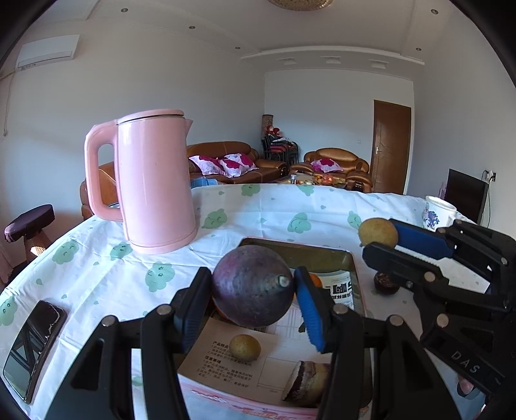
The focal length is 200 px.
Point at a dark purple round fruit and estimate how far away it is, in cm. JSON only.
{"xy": [253, 282], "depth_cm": 9.6}
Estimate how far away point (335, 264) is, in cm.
24.3
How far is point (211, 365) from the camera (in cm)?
13.6
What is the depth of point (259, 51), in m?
2.919
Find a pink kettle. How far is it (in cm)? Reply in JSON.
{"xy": [156, 213], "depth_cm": 28.8}
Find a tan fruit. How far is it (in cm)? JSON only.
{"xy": [377, 229], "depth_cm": 10.9}
